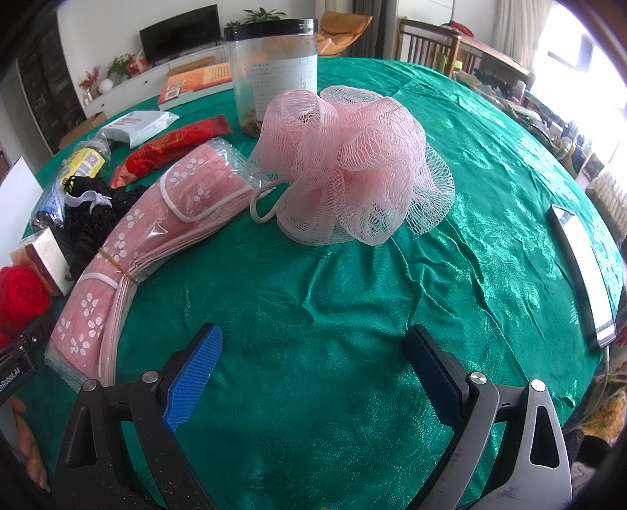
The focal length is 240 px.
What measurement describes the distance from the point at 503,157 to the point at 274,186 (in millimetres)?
284

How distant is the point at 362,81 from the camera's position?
0.319 m

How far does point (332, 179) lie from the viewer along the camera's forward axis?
3.98 inches

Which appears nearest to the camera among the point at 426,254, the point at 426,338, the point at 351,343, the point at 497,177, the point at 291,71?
the point at 426,338

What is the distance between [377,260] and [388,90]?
0.327 meters

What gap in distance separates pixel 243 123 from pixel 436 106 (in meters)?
0.285

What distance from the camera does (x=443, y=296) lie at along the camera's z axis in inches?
4.78

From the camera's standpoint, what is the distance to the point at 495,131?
0.254m

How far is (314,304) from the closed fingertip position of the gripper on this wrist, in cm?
1.5

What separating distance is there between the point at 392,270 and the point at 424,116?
248 millimetres

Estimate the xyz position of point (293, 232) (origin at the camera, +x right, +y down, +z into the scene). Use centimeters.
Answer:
(-0.9, -1.5, 13.2)

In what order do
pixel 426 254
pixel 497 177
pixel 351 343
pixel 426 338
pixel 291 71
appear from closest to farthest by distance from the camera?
pixel 426 338 → pixel 351 343 → pixel 426 254 → pixel 291 71 → pixel 497 177

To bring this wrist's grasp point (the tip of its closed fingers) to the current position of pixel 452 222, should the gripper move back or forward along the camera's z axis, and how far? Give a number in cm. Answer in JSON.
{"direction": "forward", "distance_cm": 2.1}

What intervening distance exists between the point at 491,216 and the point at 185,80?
510mm

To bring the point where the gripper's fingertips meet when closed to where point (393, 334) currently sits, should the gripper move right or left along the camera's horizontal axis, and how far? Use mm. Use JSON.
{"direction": "right", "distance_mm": 41}

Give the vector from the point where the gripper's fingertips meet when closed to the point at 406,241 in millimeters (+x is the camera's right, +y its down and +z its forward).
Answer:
(59, -48, 13)

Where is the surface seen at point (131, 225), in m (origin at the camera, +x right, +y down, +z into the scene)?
(-0.104, -0.020, 0.111)

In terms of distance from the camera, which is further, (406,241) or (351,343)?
(406,241)

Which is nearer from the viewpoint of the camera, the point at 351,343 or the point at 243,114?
the point at 351,343

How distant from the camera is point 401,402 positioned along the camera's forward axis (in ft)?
0.310

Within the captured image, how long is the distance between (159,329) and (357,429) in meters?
0.117

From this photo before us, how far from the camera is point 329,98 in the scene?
0.109 m

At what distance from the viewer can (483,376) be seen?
0.063 meters

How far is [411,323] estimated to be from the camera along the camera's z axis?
115mm

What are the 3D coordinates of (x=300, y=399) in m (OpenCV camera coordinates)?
(-0.005, 0.064, 0.098)

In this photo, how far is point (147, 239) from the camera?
0.381 ft

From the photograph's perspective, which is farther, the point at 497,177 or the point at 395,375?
the point at 497,177
